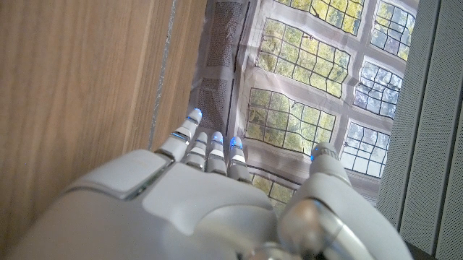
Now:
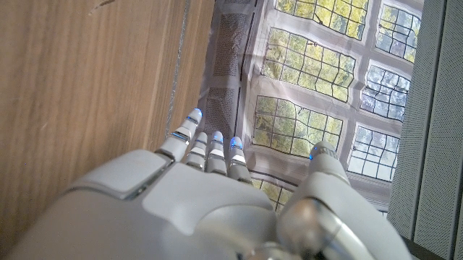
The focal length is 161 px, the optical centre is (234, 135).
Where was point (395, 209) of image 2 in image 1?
[383, 205]
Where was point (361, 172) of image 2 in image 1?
[351, 167]
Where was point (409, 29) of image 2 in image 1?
[404, 26]
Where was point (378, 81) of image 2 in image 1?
[372, 78]
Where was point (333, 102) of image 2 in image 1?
[327, 97]
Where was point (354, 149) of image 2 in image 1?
[346, 144]
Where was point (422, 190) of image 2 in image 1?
[409, 187]
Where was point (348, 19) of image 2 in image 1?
[344, 14]
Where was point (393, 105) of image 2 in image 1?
[385, 103]
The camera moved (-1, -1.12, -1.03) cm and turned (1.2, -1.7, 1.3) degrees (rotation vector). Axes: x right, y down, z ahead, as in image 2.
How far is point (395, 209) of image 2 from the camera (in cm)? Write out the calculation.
Match in image 1: (383, 205)
Lens distortion: small, but non-square pixels can throw off triangulation
Estimated depth ≈ 123.6 cm
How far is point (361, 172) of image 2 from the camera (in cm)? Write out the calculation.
Match in image 1: (351, 167)
Lens distortion: small
With the camera's turn undone = (351, 167) rotated by (-1.2, 1.7, -1.3) degrees = (360, 168)
Shift in y = 168 − 172 = -4 px, too small to triangulate
Estimated depth ≈ 61.5 cm
